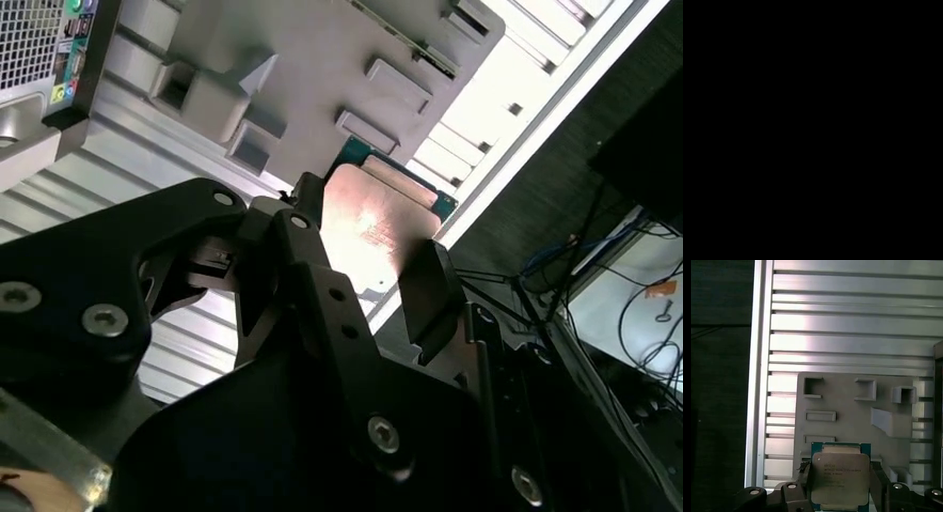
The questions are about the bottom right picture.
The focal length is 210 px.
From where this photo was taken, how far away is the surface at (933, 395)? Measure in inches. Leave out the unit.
14.7
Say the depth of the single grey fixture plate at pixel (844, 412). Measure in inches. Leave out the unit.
15.3
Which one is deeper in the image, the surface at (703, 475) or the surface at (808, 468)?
surface at (703, 475)
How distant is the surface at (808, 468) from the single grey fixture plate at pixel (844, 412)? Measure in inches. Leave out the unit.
10.0
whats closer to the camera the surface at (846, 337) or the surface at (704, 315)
surface at (846, 337)
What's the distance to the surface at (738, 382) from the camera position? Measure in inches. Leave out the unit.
49.8
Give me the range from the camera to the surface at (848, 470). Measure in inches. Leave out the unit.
5.9
